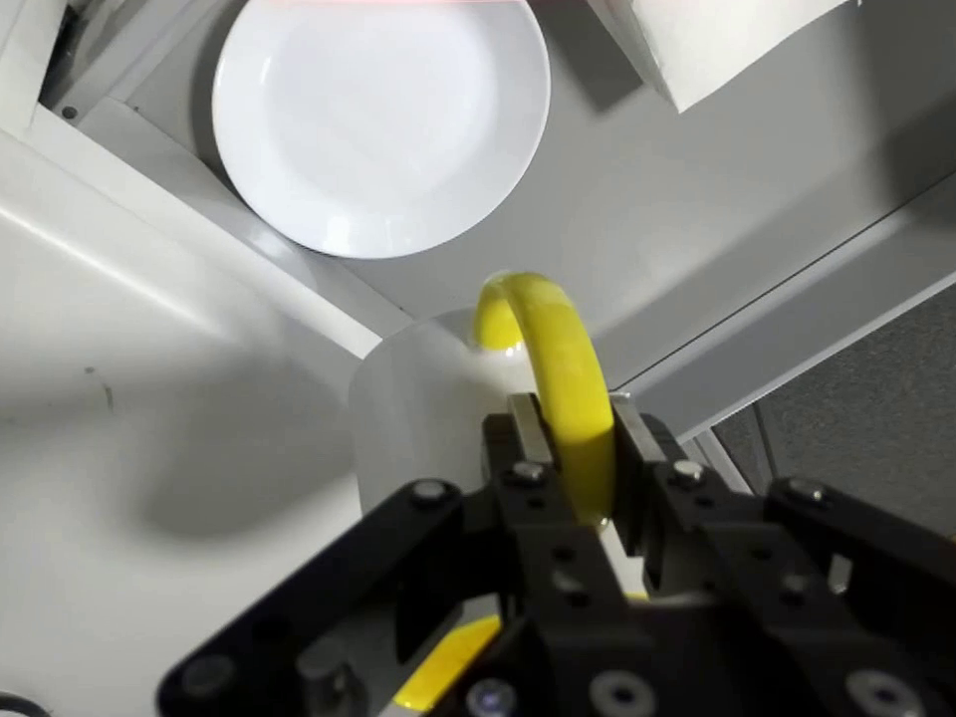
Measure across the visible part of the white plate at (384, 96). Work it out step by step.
Real size ≈ 18.7 cm
Edges: (214, 129), (542, 129)
Apparent size = 542 - 214 = 328 px
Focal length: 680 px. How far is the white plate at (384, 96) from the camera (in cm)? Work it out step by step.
Depth = focal length * real size / apparent size = 680 * 18.7 / 328 = 38.8 cm
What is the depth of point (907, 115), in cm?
49.8
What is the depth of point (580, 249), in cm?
51.6
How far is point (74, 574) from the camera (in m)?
0.31
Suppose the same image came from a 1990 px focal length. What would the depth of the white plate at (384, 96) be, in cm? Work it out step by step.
Depth = focal length * real size / apparent size = 1990 * 18.7 / 328 = 113.5 cm
